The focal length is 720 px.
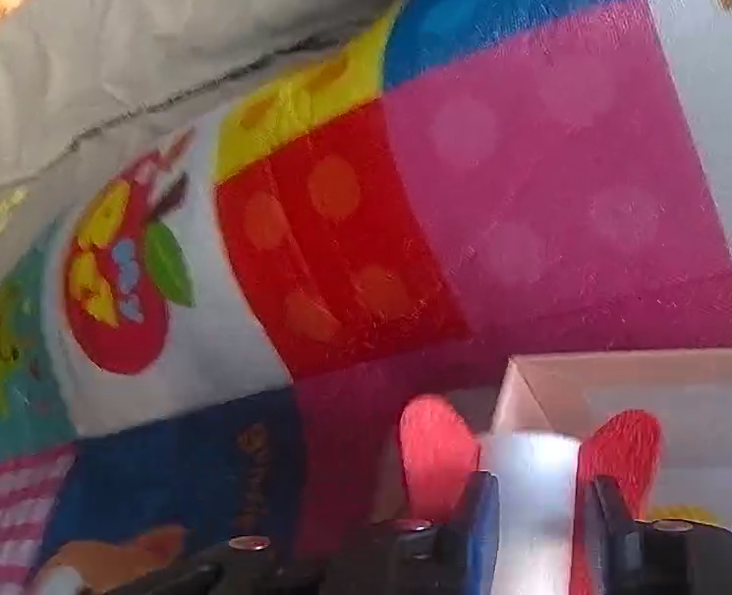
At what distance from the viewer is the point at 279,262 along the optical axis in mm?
304

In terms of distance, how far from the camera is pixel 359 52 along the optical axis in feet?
0.93

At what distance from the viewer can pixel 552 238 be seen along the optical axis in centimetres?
23.6

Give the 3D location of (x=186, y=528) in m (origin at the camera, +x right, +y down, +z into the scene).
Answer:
(-0.091, 0.110, 0.339)

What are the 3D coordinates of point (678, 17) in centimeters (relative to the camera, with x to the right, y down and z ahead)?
(9.1, -8.7, 19.7)

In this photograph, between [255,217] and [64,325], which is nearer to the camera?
[255,217]

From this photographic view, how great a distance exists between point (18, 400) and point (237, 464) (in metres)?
0.23

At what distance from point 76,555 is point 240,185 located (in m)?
0.23

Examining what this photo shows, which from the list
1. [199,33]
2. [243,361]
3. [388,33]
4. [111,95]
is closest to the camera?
[388,33]

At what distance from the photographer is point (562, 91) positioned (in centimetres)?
22.0

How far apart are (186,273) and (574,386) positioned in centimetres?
20.4

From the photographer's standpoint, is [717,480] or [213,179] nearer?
[717,480]

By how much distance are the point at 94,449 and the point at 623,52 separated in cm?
36.9

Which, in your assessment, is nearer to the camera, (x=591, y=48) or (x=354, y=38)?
(x=591, y=48)

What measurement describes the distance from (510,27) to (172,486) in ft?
0.89

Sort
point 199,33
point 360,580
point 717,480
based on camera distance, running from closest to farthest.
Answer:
point 360,580
point 717,480
point 199,33

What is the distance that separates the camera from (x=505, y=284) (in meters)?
0.25

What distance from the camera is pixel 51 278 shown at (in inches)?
17.51

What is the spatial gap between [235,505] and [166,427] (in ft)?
0.26

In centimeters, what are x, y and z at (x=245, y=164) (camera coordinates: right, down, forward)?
(-5.3, -5.6, 30.8)

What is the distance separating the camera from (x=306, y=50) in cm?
91.5

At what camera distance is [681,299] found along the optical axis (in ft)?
0.72

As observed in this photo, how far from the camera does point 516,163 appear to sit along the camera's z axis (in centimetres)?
23.4
